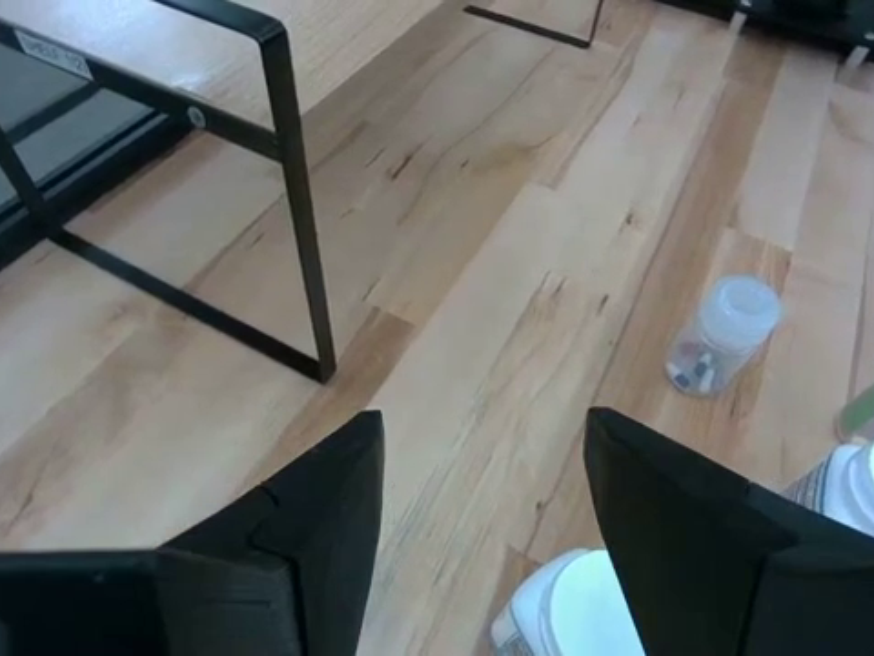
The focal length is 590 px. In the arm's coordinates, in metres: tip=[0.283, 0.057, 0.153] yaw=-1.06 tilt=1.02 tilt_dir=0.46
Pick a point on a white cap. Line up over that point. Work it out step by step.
White cap: at (570, 602)
Going straight down, the gripper lands at: (423, 635)
Gap right in the image ~ 0.038 m
Gap up in the image ~ -0.008 m, after correcting for the viewing angle (in raw pixels, the point is above the landing spot)
Image right, in the arm's axes = (cos(yaw), sin(yaw)) = (cos(-1.06), sin(-1.06)) = (0.489, -0.872)
Image up, in the arm's axes = (-sin(yaw), cos(yaw)) = (0.872, 0.489)
Move = gap right * image right + gap up * image up = 0.038 * (0.489, -0.872) + (-0.008) * (0.872, 0.489) = (0.012, -0.037) m
Target = tip + move = (0.283, 0.057) + (0.012, -0.037) = (0.295, 0.020) m
Distance to move = sqrt(0.012**2 + (-0.037)**2) = 0.039 m
Already lined up (within 0.02 m)? 0.039 >= 0.02, so no
